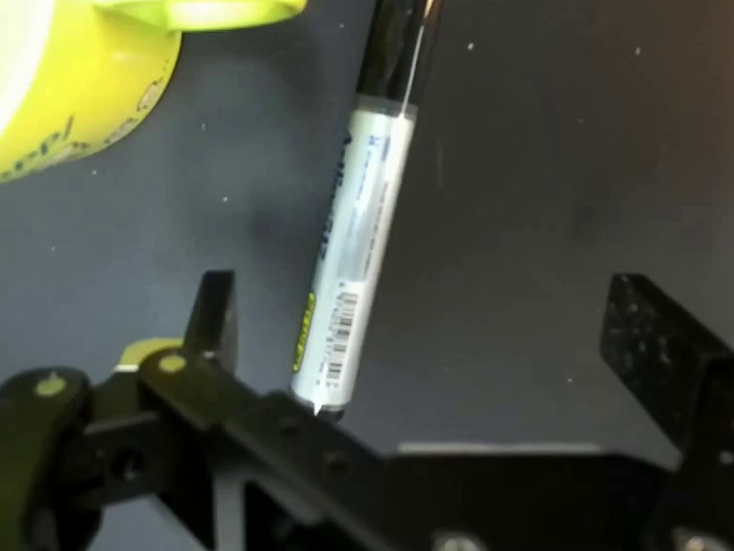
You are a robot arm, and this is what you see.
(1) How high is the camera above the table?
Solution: ~202 mm.
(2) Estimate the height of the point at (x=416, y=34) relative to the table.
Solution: ~16 mm.
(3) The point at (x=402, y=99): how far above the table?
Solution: ~17 mm.
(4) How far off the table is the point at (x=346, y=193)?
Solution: ~17 mm.
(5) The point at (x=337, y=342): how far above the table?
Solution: ~19 mm.
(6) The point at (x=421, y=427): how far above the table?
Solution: ~0 mm.
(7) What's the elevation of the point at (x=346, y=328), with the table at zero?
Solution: ~19 mm.
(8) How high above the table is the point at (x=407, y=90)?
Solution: ~16 mm.
